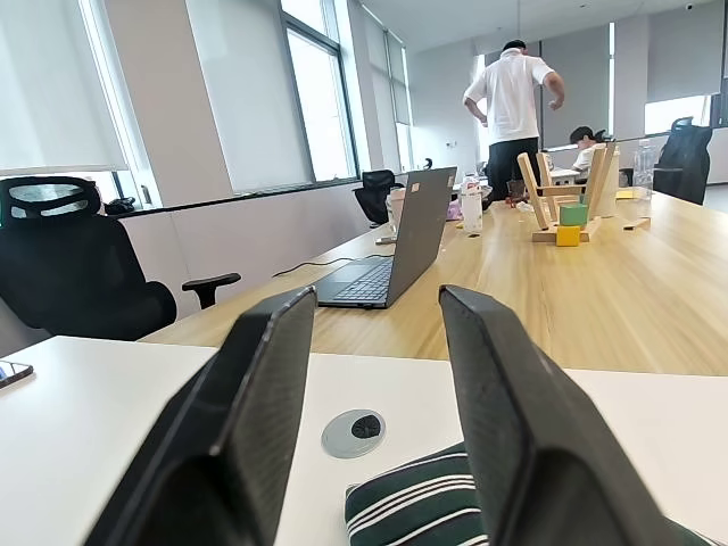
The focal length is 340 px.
**Question:** How far away from the viewer does the T-shirt at (x=432, y=512) sit in millimeters? Number only.
**Answer:** 183

**Question:** In this picture, how far from the camera is the spot at (x=373, y=519) in millimeters? Number only.
**Answer:** 188

**Question:** For this image, is the camera closer to the spot at (x=432, y=274) or not, when compared with the spot at (x=393, y=334)?
**Answer:** no

**Question:** What distance is there between the T-shirt at (x=432, y=512) and the spot at (x=286, y=432) in millimeters? Number only.
**Answer:** 151

**Question:** Find the distance between the spot at (x=286, y=432) and the camera. Report lengths in millimeters. Number only.
**Answer:** 72

**Question:** Given 190 mm, is the spot at (x=406, y=356) nearer the camera than that?
**Answer:** no

